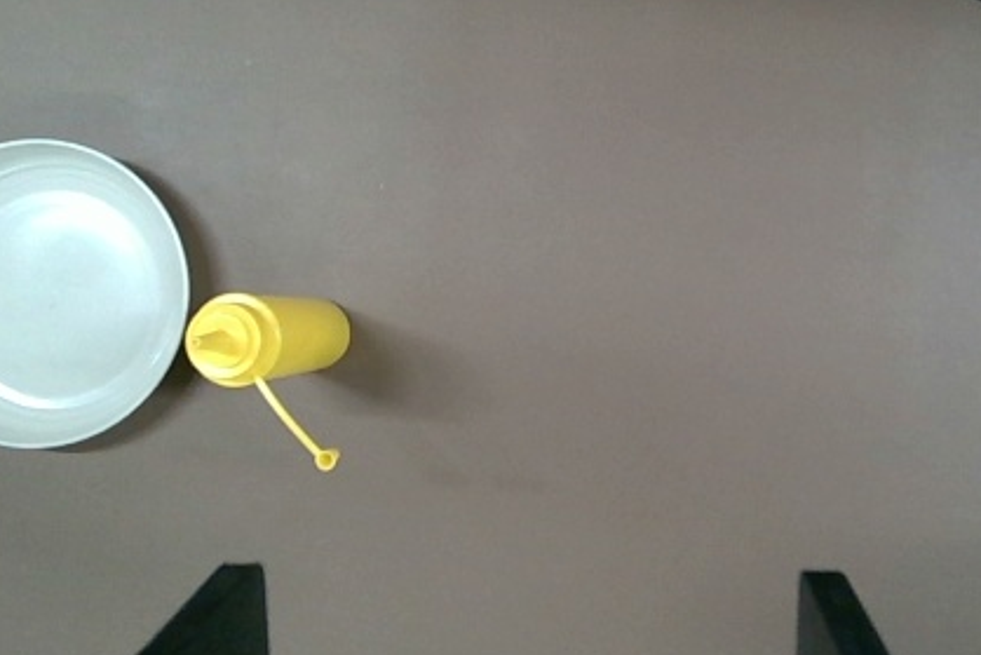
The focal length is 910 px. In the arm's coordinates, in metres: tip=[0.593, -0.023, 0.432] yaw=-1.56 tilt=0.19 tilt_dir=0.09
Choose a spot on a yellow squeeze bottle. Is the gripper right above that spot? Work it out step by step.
Yellow squeeze bottle: at (247, 339)
Going straight down, the gripper lands at: (588, 398)
Error right in the picture: about -0.166 m
Error up in the picture: about 0.043 m
Picture right, in the arm's axes = (cos(yaw), sin(yaw)) = (cos(-1.56), sin(-1.56)) = (0.011, -1.000)
Picture up, in the arm's axes = (-sin(yaw), cos(yaw)) = (1.000, 0.011)
Move = error right * picture right + error up * picture up = -0.166 * (0.011, -1.000) + 0.043 * (1.000, 0.011) = (0.041, 0.166) m
Goal = tip + move = (0.593, -0.023) + (0.041, 0.166) = (0.634, 0.143) m
Length of the move = sqrt(0.041^2 + 0.166^2) = 0.171 m
Lined up (within 0.02 m)? 0.171 >= 0.02, so no
